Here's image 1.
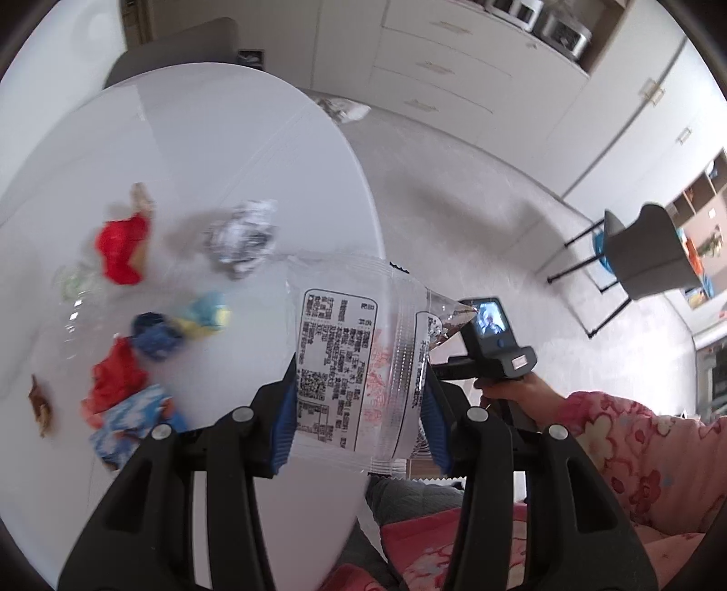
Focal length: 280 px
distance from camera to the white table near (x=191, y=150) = 296 millimetres
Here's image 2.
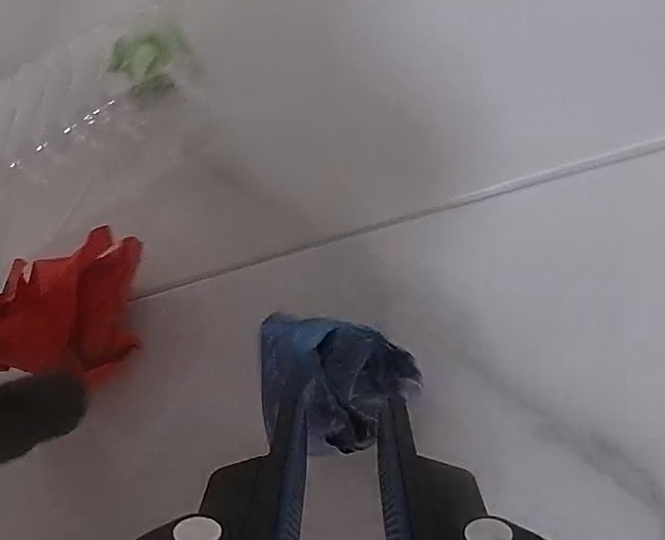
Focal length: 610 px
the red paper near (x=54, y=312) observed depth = 185 millimetres
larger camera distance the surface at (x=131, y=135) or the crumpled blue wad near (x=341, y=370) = the surface at (x=131, y=135)
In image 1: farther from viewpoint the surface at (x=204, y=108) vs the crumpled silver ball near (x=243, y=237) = the surface at (x=204, y=108)
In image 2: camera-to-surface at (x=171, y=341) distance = 214 millimetres
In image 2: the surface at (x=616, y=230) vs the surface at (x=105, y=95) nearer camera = the surface at (x=616, y=230)
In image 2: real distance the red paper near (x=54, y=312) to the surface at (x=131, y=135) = 116 millimetres
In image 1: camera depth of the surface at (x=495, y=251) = 1313 millimetres
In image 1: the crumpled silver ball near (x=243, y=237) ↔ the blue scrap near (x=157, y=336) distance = 109 millimetres
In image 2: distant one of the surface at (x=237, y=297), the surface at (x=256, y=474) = the surface at (x=237, y=297)
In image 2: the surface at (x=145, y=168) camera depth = 258 millimetres
